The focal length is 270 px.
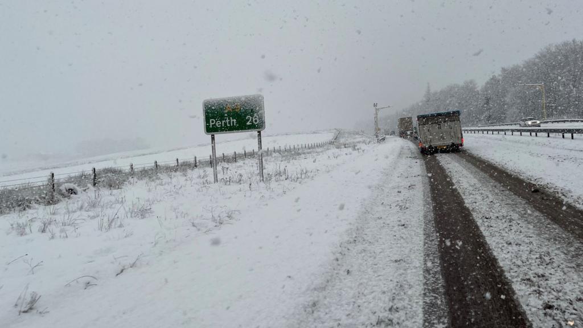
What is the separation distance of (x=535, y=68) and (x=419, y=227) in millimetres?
73548

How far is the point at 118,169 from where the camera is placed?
74.8 feet

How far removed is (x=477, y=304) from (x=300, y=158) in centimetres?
2356

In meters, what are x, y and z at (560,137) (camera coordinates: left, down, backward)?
(-23.00, -2.26, -23.06)

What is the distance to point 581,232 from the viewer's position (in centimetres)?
445

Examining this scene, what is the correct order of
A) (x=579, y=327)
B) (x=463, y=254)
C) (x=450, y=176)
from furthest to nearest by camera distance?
(x=450, y=176)
(x=463, y=254)
(x=579, y=327)

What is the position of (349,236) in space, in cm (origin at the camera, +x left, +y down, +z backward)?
(-108, 134, -500)

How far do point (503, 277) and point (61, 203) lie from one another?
42.5 ft

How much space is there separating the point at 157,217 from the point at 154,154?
64006 millimetres

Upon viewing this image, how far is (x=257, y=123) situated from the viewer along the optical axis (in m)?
11.8

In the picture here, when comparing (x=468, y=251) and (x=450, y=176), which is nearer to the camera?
(x=468, y=251)

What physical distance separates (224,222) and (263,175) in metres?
7.17

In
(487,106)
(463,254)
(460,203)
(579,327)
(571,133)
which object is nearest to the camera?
(579,327)

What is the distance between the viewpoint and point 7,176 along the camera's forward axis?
40875 millimetres

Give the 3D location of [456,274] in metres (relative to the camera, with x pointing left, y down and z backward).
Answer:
(-2.10, 1.41, -3.44)

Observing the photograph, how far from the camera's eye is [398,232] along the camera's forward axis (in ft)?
16.5

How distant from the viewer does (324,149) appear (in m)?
38.9

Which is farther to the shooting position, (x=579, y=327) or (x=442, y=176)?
(x=442, y=176)

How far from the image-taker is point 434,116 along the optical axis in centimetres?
2006

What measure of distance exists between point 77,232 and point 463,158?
18.2m

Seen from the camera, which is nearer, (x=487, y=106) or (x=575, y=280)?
(x=575, y=280)

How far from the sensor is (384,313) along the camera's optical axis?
2.75 m

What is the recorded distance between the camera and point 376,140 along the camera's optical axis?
42.7m
